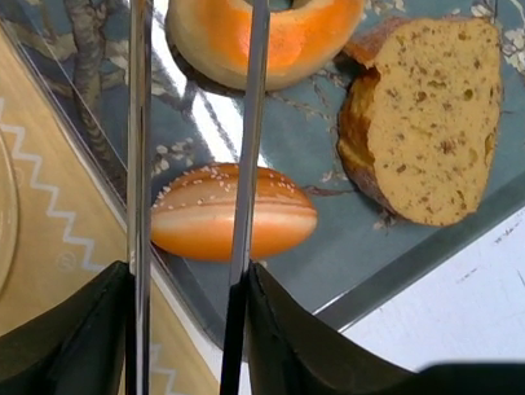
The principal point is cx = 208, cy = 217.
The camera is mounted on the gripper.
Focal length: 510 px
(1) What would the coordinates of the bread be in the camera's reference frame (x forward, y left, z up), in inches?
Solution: (10.7, -4.7, 2.1)
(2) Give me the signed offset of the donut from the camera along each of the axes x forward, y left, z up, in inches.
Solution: (9.5, -2.1, 3.7)
